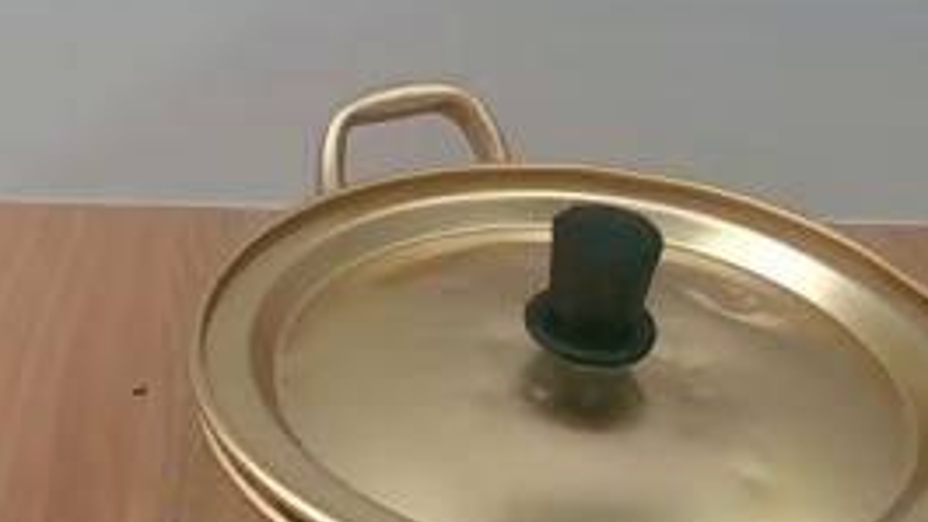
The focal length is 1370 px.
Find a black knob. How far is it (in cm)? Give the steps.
Location: (590, 313)
Edges: (587, 362), (599, 205)
Size in the image = √((599 − 587)² + (362 − 205)²) = 157 px
Physical size ≈ 3.2 cm
Depth = focal length × physical size / size in the image = 1370 × 3.2 / 157 = 27.9 cm
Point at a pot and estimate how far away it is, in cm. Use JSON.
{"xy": [614, 460], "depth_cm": 25.2}
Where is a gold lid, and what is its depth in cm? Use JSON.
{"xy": [814, 432], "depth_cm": 26.6}
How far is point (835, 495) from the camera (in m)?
0.249
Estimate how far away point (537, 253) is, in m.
0.327
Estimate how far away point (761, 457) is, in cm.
25.6
